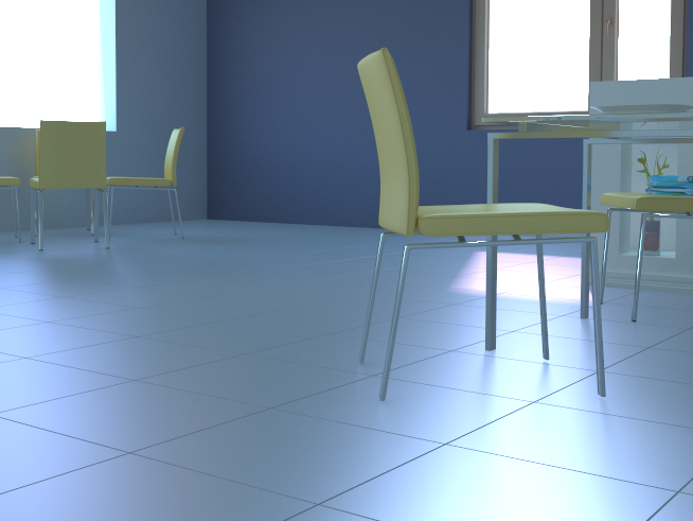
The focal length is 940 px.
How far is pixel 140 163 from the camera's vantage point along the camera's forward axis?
7329 mm

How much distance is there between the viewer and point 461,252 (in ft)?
16.8

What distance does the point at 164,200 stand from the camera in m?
7.57

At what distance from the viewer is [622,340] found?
2.57m

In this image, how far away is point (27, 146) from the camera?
6489 mm

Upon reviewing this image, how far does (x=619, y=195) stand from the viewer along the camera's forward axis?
3.01 m

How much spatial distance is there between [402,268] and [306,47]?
18.4 feet

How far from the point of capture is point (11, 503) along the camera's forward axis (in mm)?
1322

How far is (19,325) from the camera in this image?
274cm

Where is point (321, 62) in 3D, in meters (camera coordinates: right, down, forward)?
(-0.19, -1.52, 7.13)

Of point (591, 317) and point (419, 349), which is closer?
point (419, 349)

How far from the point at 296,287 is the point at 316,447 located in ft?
6.74

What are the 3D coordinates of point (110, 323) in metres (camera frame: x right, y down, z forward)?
(-0.70, 0.18, 2.79)

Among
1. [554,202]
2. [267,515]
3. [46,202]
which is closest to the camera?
[267,515]

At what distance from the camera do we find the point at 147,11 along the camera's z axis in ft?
23.9

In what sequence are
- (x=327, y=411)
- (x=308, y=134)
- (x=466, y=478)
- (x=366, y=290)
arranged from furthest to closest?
(x=308, y=134)
(x=366, y=290)
(x=327, y=411)
(x=466, y=478)

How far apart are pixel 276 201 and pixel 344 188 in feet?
2.26

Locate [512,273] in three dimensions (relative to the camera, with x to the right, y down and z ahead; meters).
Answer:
(0.73, 0.05, 4.13)

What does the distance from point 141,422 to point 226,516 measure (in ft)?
1.64

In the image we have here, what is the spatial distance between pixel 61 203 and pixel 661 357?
5.29 metres

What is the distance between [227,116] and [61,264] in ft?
11.8

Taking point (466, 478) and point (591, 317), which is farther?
point (591, 317)

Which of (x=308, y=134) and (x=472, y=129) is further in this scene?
(x=308, y=134)
